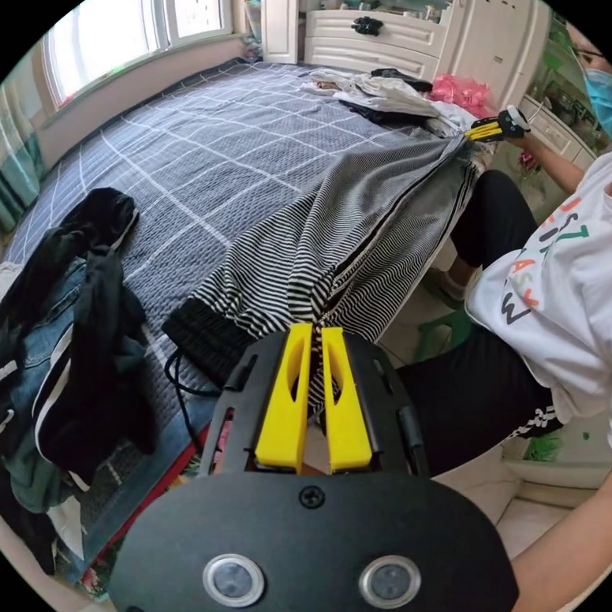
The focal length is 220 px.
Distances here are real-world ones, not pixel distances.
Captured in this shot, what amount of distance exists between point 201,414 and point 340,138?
0.631 metres

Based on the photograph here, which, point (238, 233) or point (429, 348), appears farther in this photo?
point (429, 348)

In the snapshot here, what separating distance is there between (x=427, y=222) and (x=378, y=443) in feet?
1.247

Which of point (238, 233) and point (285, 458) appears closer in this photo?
point (285, 458)

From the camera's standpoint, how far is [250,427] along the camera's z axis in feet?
0.218

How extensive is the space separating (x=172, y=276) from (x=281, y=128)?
509mm

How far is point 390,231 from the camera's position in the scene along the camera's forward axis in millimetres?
294

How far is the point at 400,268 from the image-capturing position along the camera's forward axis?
0.278 m

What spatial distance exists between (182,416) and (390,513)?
0.725 ft

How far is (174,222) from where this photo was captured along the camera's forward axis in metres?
0.317

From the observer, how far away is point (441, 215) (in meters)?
0.352

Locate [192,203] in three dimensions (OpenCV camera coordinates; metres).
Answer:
(-0.198, -0.181, 0.341)

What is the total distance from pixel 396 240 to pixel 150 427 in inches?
15.06

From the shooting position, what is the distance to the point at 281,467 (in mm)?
57

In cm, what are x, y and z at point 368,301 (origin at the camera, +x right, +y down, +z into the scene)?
(7.1, -0.6, 24.7)

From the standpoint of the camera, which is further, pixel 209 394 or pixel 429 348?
pixel 429 348

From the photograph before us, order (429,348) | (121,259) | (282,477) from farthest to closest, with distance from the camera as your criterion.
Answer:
(429,348), (121,259), (282,477)

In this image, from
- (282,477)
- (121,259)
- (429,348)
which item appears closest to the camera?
(282,477)

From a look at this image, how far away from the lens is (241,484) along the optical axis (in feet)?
0.146

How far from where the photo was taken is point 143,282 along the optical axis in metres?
0.268

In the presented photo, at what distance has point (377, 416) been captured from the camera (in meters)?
0.069

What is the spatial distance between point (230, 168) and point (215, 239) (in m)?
0.211

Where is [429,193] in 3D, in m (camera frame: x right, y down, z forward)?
(0.239, -0.227, 0.368)
